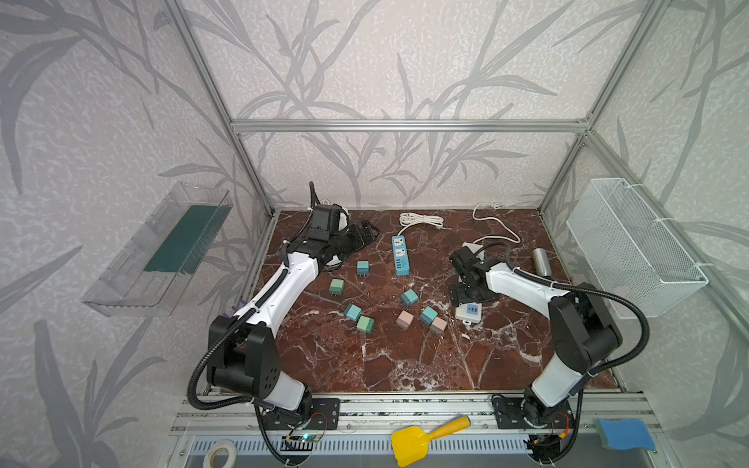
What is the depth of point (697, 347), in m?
0.648
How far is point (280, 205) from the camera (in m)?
1.279
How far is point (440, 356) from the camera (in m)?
0.857
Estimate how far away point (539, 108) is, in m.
0.955
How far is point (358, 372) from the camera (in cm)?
82.8
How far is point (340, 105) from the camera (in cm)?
93.7
